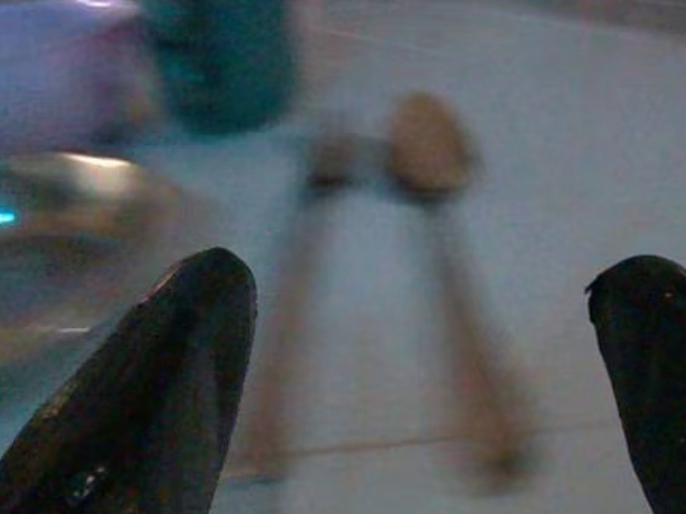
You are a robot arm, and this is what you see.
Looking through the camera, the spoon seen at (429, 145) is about 28 centimeters away.
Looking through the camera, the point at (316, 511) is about 14 centimeters away.
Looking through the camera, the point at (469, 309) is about 19 centimeters away.
